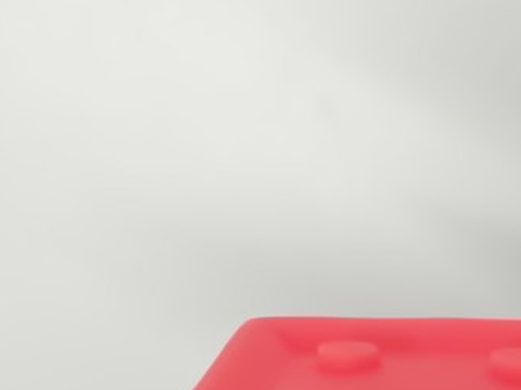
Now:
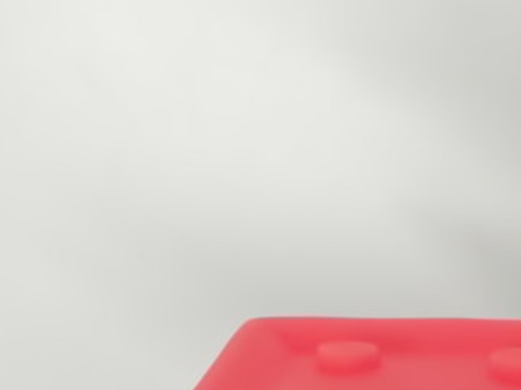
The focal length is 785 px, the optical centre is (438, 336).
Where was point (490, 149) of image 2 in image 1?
[324, 27]
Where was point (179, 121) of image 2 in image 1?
[13, 21]
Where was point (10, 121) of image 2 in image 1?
out of view
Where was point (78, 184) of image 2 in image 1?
out of view
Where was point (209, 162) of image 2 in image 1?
[46, 60]
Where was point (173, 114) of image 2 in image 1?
[6, 13]
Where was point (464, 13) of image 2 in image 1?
out of view
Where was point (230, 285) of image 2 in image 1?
[81, 186]
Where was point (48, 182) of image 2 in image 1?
out of view
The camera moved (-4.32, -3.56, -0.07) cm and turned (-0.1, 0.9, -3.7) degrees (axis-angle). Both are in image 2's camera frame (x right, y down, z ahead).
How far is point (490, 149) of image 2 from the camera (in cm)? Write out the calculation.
Same point in image 1: (324, 27)
Lens distortion: small
Corrected for the turn = (324, 27) rotated by (0.1, -0.9, 3.7) degrees = (332, 18)
Disparity in x = 332 − 490 = -158 px
Pixels from centre = 332 − 438 = -106 px
Depth = (focal length × move right − pixels from centre × move ahead) ÷ disparity = (785 × (-4.32) − (-106) × (-0.07)) ÷ (-158) = (-3391.2 − 7.42) ÷ (-158) = -3398.62 ÷ (-158) = 21.5 cm
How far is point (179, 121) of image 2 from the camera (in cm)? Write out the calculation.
Same point in image 1: (13, 21)
Lens distortion: small
Corrected for the turn = (13, 21) rotated by (0.1, -0.9, 3.7) degrees = (18, -11)
Disparity in x = 18 − 179 = -161 px
Pixels from centre = 18 − 438 = -420 px
Depth = (focal length × move right − pixels from centre × move ahead) ÷ disparity = (785 × (-4.32) − (-420) × (-0.07)) ÷ (-161) = (-3391.2 − 29.4) ÷ (-161) = -3420.6 ÷ (-161) = 21.2 cm
